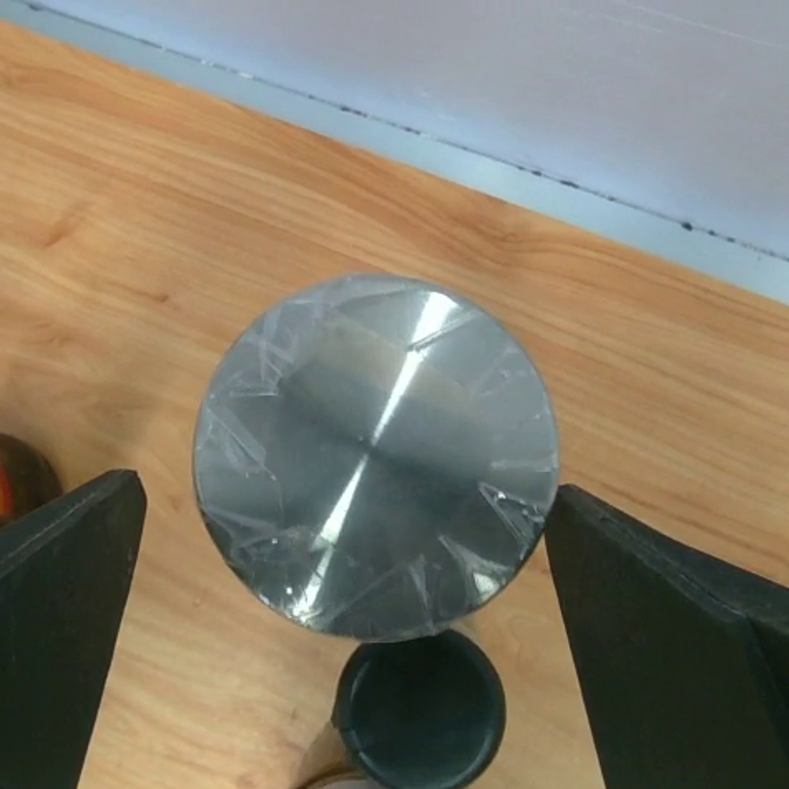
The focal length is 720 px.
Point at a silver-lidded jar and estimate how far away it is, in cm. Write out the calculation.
Position in the image: (376, 444)
Endpoints: (314, 630), (435, 287)
Apparent span = sqrt((435 - 314)^2 + (630 - 287)^2) = 364 px
Real span: about 6.7 cm
Depth = focal length * real span / apparent span = 720 * 6.7 / 364 = 13.3 cm
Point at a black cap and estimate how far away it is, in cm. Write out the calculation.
Position in the image: (421, 698)
Endpoints: (337, 729), (504, 703)
Apparent span = sqrt((504 - 337)^2 + (729 - 703)^2) = 169 px
Real span: about 4.0 cm
Depth = focal length * real span / apparent span = 720 * 4.0 / 169 = 17.0 cm
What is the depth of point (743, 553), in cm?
26.4
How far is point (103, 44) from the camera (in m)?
0.348
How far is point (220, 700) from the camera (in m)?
0.278
